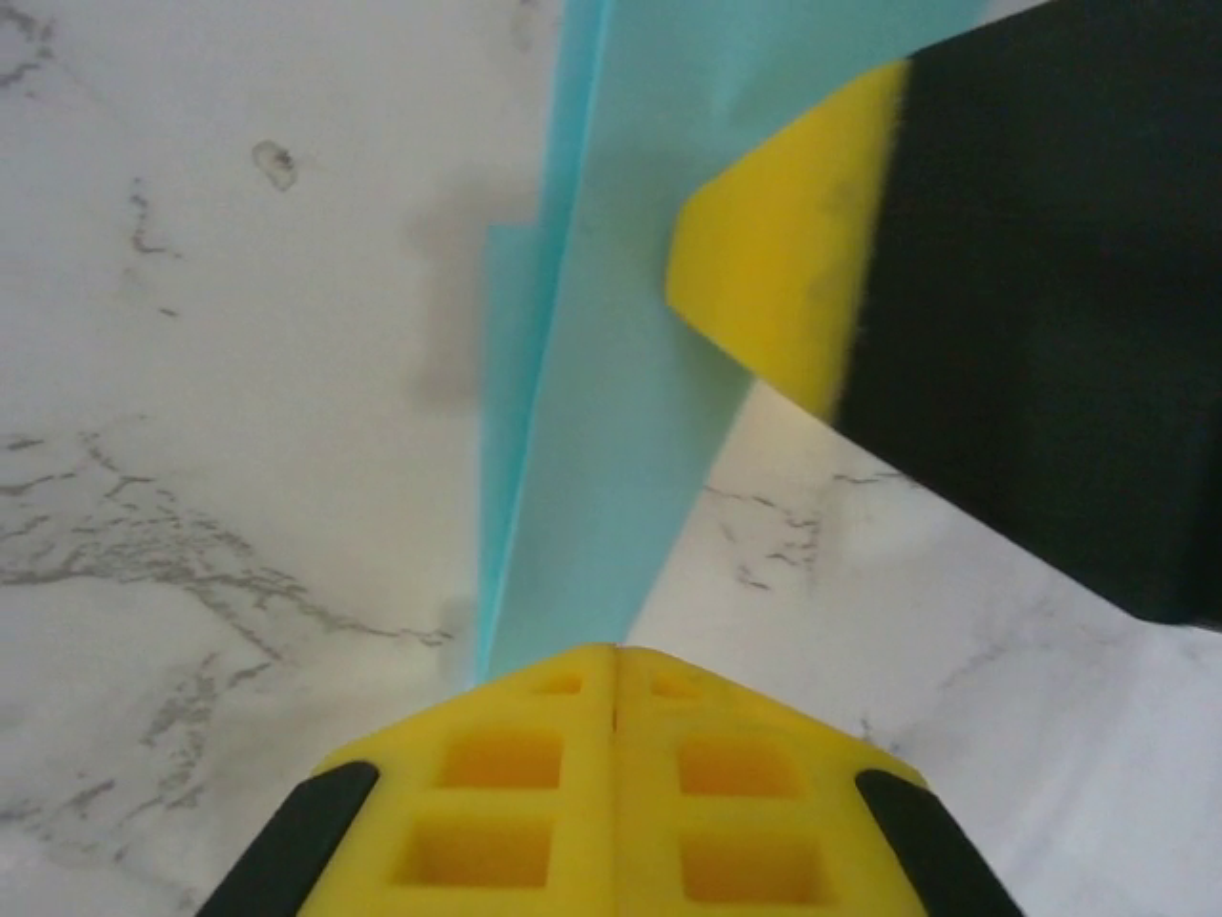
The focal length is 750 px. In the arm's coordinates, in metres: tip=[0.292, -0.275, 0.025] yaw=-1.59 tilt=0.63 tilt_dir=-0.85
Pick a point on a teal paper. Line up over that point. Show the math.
Teal paper: at (611, 381)
Spot straight below the gripper: (572, 653)
Offset right in the image: about 0.005 m
Offset up in the image: about 0.038 m
Image right, in the arm's axes = (cos(yaw), sin(yaw)) = (cos(-1.59), sin(-1.59)) = (-0.019, -1.000)
Image up, in the arm's axes = (-sin(yaw), cos(yaw)) = (1.000, -0.019)
Move = offset right * image right + offset up * image up = 0.005 * (-0.019, -1.000) + 0.038 * (1.000, -0.019) = (0.038, -0.006) m
Goal = tip + move = (0.292, -0.275) + (0.038, -0.006) = (0.330, -0.281) m
Length of the move = sqrt(0.038^2 + (-0.006)^2) = 0.038 m
Lined up to begin with (within 0.02 m)? 0.038 >= 0.02, so no
